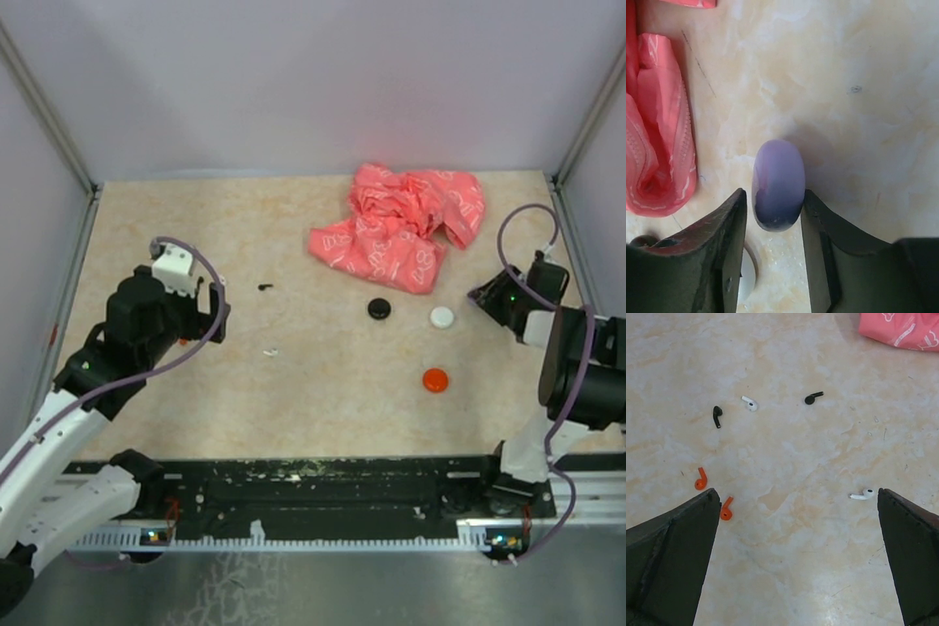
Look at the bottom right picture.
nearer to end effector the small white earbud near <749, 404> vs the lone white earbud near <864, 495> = lone white earbud
